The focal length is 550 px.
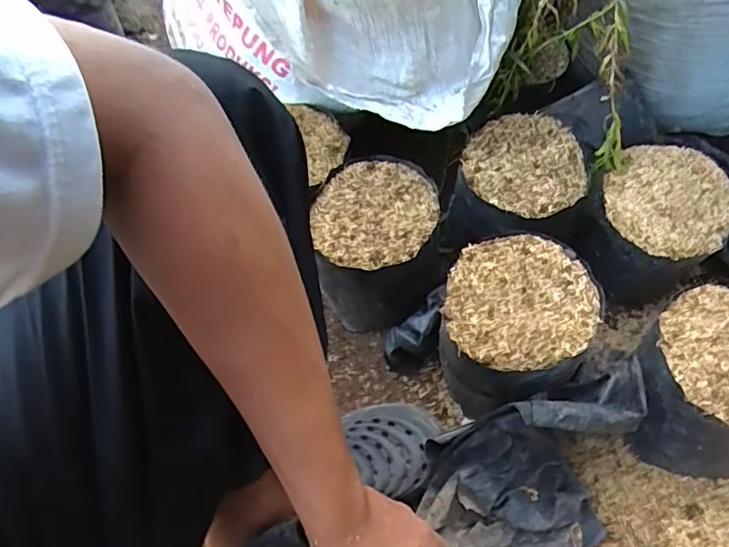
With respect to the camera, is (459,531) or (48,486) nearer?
(48,486)

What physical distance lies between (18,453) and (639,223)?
629 millimetres

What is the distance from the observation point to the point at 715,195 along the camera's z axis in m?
0.632

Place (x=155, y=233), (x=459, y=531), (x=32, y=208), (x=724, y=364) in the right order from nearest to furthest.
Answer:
(x=32, y=208)
(x=155, y=233)
(x=724, y=364)
(x=459, y=531)

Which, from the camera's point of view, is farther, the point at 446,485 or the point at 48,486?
the point at 446,485

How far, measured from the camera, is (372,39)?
2.094 feet

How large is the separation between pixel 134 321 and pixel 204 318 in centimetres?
6.4

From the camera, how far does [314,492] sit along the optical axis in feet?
1.034

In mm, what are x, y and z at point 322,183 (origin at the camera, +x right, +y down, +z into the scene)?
(-51, -110, 673)

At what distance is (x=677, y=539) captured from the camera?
53.9 cm

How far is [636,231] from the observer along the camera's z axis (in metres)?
0.624

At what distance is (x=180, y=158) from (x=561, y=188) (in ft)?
1.632

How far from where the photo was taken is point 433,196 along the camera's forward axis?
25.66 inches

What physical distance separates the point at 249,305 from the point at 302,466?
0.329ft

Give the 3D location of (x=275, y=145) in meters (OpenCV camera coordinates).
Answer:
(-0.062, -0.089, 0.384)

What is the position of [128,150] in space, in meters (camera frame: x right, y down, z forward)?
(-0.103, -0.054, 0.244)

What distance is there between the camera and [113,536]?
13.61 inches

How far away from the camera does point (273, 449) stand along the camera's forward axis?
31.0 cm

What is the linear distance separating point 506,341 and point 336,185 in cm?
28.7

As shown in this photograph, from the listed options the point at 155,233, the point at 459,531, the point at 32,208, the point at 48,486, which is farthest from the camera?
the point at 459,531

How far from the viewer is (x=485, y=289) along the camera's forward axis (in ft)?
1.841

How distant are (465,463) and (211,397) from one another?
0.309 m

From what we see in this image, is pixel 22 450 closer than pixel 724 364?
Yes
